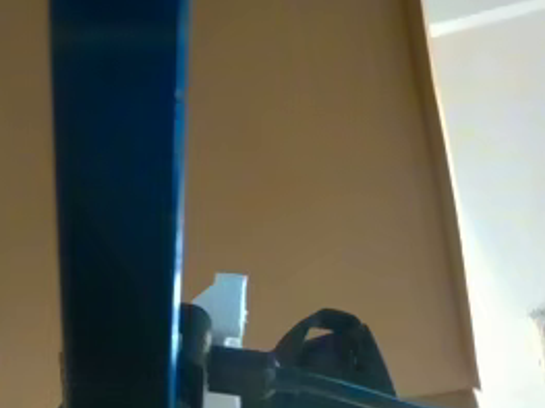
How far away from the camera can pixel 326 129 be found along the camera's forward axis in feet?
3.231

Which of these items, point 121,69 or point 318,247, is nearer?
point 121,69

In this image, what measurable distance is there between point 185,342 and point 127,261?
15.0 centimetres

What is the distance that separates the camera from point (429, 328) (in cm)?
107.1

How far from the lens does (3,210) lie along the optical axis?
999 millimetres

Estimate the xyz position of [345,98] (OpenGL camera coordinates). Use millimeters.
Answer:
(96, 148, -977)

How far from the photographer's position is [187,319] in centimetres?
20.4

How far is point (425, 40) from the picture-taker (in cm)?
95.7

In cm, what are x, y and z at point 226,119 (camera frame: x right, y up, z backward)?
(-6.8, 12.1, -96.4)

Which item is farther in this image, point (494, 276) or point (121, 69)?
point (494, 276)

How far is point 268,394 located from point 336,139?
78.5 centimetres

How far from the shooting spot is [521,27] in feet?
8.454

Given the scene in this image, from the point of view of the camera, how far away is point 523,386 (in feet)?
9.970

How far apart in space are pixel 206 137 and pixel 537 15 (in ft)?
6.495

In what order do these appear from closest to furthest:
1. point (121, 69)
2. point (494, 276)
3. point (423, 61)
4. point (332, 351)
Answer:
point (121, 69) < point (332, 351) < point (423, 61) < point (494, 276)

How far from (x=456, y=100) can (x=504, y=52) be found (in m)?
0.228

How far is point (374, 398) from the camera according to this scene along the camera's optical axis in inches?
9.90

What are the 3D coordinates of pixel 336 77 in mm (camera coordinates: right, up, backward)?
(84, 176, -969)

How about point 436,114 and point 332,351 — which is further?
point 436,114

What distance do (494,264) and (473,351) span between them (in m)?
1.878

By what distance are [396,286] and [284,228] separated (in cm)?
18.9

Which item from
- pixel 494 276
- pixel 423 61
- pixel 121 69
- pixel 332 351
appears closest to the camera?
pixel 121 69

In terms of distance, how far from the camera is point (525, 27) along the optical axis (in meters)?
2.579
